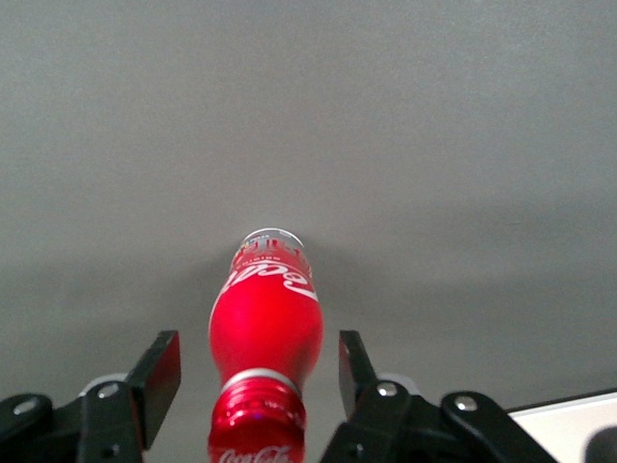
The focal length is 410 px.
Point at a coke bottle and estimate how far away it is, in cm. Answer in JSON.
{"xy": [265, 351], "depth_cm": 14.3}
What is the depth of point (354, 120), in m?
0.280
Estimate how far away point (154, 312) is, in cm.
29.4
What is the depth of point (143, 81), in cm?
27.4
